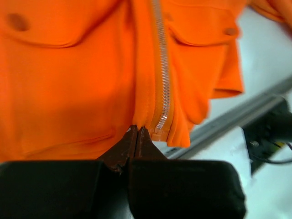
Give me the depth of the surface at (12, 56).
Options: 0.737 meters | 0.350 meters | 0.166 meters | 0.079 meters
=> 0.166 meters
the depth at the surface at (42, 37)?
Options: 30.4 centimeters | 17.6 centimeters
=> 17.6 centimeters
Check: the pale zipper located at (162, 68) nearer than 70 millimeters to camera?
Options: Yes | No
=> No
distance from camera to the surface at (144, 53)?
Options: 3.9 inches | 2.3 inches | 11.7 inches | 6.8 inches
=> 6.8 inches
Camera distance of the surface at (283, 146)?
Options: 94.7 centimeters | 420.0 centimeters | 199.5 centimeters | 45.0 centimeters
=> 45.0 centimeters
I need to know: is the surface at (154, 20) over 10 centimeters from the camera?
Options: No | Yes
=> Yes
